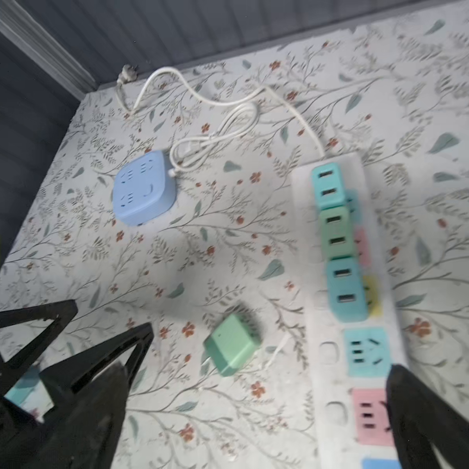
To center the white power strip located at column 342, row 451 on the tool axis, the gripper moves 6.7 cm to the right and 14.4 cm down.
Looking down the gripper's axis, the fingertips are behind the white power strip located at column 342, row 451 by 4.4 cm.
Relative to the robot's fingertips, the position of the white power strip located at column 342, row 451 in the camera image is lower.
